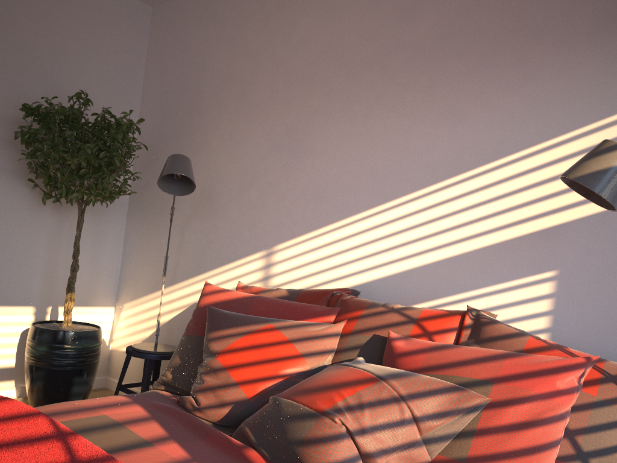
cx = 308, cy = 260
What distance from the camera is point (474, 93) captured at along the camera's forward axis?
2.43 meters

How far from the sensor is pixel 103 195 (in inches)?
131

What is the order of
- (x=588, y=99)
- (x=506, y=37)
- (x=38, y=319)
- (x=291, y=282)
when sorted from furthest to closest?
(x=38, y=319)
(x=291, y=282)
(x=506, y=37)
(x=588, y=99)

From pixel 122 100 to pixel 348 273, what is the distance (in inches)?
91.9

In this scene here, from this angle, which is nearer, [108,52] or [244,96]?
[244,96]

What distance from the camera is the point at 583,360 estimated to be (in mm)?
1635

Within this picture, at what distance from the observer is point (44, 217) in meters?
3.59

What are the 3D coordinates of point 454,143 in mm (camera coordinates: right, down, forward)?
(678, -546, 2475)

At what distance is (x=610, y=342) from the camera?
2025 mm

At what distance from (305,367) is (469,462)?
2.45 ft

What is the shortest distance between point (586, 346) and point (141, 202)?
122 inches

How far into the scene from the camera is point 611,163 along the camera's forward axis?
1.54 m

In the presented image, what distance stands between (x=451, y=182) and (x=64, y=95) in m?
2.69

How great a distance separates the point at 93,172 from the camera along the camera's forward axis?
10.6ft

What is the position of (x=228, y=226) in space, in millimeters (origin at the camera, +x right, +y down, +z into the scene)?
(-504, -218, 3368)

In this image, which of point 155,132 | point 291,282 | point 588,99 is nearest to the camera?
point 588,99

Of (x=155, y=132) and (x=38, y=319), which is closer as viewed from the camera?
(x=38, y=319)

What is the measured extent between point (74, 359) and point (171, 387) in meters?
1.20

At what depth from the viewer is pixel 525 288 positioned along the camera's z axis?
2.23 meters

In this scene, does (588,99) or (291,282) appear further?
(291,282)

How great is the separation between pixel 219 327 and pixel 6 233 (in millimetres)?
2001

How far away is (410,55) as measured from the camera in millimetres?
2655

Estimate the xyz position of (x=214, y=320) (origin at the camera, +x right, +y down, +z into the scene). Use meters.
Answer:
(-0.40, 0.25, 2.27)
